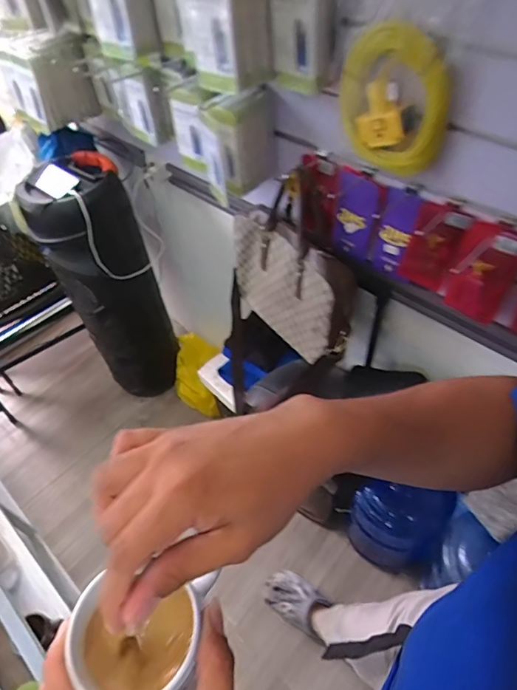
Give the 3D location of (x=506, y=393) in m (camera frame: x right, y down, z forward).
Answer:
(0.203, 0.040, 0.365)

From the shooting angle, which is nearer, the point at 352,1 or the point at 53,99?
the point at 352,1

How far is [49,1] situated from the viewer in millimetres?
903

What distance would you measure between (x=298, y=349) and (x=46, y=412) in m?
1.164

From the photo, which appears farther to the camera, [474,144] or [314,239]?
[314,239]

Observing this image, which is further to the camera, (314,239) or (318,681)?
(318,681)

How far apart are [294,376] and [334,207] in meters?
0.432

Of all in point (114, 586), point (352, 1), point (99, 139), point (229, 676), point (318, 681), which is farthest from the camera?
point (99, 139)

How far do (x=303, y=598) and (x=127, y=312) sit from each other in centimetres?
98.1

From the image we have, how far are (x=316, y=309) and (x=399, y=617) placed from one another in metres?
0.537

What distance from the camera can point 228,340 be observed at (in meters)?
1.320

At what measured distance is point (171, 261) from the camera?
152.3 centimetres

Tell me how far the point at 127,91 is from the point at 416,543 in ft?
4.121

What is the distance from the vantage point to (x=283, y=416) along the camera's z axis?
0.281 metres

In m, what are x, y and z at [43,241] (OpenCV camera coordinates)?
(-0.568, -0.272, 1.175)

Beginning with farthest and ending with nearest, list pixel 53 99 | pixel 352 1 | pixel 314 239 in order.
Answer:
pixel 53 99 → pixel 314 239 → pixel 352 1

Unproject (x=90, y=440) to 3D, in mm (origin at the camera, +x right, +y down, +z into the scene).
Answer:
(-638, 363, 1690)

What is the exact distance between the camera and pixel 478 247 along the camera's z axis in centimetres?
68.2

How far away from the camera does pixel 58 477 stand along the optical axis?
1.635 m

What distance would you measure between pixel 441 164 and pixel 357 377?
494 millimetres

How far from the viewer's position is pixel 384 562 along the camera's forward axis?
1265 mm

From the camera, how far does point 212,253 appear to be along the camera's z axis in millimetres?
1394

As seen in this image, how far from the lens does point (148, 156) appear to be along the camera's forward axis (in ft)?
4.077
